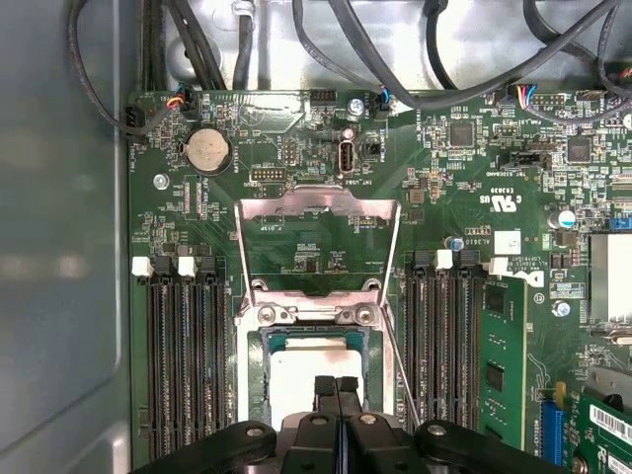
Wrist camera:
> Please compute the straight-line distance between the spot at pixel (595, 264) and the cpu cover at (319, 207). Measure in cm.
The distance is about 13.6 centimetres.
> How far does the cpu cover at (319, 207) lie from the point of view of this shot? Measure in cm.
Looks like 18.9 centimetres.
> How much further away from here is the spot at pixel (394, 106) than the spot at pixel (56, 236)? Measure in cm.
Approximately 5.0 centimetres.
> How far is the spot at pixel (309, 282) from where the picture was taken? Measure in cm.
It's roughly 19.0 centimetres from the lens.
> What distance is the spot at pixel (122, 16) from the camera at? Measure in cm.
18.5 centimetres from the camera.
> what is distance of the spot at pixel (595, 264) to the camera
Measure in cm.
That's 18.6 centimetres.
